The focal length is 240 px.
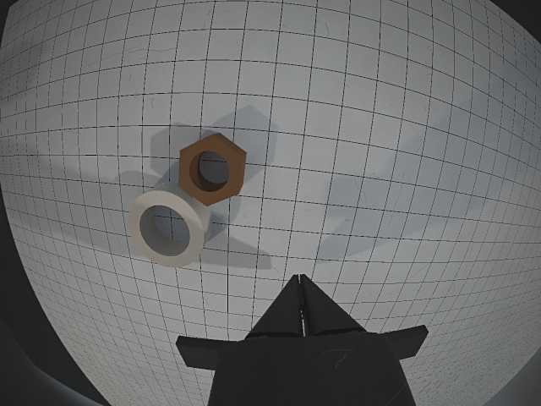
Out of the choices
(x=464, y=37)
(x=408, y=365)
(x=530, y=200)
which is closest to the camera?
(x=464, y=37)

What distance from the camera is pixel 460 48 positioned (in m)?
0.099

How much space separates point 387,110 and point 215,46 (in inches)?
3.99

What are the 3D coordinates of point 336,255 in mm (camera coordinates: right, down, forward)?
(43, 34, 149)

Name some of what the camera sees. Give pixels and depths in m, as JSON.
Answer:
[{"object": "nut", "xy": [195, 177], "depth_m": 0.123}]

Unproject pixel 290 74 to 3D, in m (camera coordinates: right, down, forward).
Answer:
(0.010, -0.068, 0.114)

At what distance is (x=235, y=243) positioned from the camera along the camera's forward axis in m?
0.147

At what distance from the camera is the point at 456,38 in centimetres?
9.7

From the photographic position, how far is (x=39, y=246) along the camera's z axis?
0.157m

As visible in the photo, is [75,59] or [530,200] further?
[530,200]

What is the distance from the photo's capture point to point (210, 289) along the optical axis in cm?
16.0

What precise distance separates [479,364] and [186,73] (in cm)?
54.2

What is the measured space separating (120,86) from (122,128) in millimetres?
27

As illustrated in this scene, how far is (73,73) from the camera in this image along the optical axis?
10.9 centimetres

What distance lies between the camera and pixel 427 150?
4.90 inches

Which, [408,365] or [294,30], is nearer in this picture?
[294,30]

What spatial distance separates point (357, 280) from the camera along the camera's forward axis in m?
0.156

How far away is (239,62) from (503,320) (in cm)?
41.8
